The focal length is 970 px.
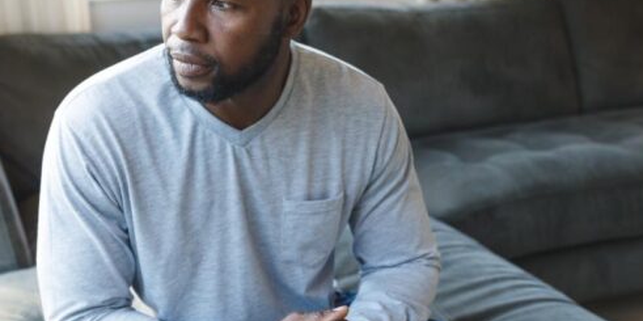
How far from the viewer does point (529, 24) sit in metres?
3.03

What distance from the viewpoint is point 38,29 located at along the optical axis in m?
2.61

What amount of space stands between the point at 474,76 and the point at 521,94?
0.60ft

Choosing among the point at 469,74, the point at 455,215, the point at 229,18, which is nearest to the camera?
the point at 229,18

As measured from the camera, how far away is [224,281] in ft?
4.28

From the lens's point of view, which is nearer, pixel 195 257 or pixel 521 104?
pixel 195 257

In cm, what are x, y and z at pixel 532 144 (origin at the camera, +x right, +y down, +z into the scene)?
(58, -4, 267)

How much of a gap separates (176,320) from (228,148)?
0.81 feet

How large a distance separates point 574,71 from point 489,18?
0.35 metres

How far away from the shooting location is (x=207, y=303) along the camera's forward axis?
4.28 feet

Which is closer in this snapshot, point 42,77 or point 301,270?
point 301,270

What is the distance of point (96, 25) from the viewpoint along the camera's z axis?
2.85m

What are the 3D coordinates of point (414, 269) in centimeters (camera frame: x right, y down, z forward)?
(14, 16, 141)

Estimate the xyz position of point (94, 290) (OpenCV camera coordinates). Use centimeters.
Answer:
(-29, 16, 123)

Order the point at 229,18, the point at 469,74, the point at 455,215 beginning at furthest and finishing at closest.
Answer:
the point at 469,74
the point at 455,215
the point at 229,18

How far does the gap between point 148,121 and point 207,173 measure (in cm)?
10

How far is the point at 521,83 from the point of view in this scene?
295cm

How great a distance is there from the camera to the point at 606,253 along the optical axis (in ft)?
8.10

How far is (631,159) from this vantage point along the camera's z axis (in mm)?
2511

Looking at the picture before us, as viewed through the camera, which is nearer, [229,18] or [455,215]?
[229,18]

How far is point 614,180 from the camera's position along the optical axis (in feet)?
8.01

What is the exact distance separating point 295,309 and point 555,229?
116 cm

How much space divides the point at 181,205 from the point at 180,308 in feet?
0.48
